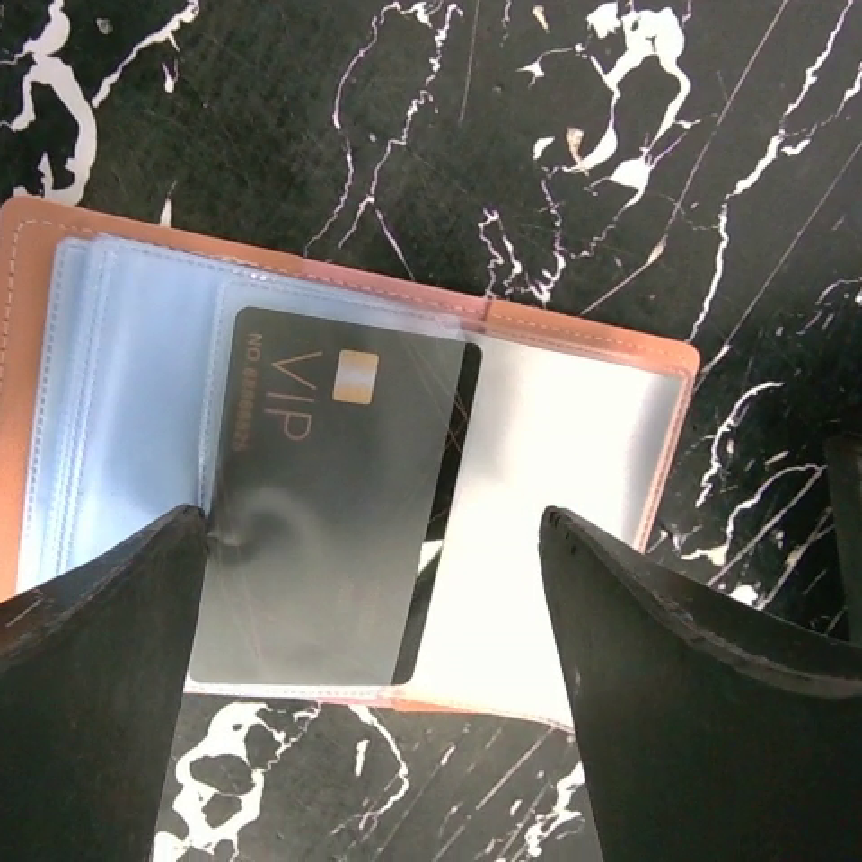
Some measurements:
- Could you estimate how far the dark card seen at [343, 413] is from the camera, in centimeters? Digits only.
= 14.9
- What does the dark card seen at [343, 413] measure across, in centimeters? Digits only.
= 5.2
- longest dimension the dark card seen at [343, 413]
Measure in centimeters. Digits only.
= 8.4
